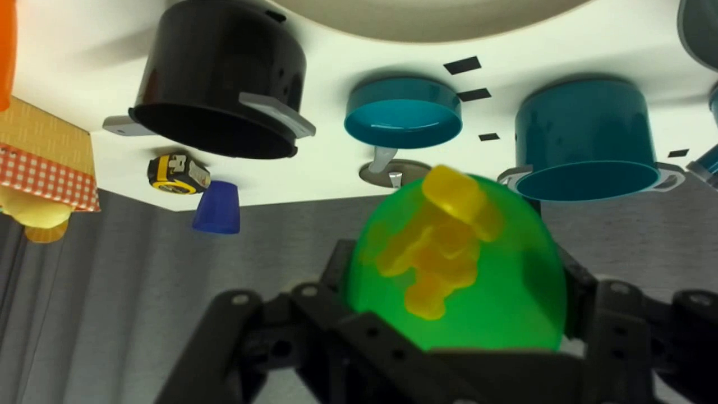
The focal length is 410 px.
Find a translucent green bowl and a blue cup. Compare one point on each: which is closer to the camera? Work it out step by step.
Translucent green bowl: pixel (507, 312), depth: about 15.4 cm
Blue cup: pixel (215, 220), depth: about 59.1 cm
Compare the depths: 15.4 < 59.1
Closer: translucent green bowl
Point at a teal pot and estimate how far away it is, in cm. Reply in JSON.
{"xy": [584, 143], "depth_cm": 31.8}
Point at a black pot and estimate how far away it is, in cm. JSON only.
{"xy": [222, 80], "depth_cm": 24.6}
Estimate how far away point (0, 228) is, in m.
1.264
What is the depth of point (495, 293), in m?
0.156
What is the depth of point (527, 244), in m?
0.160
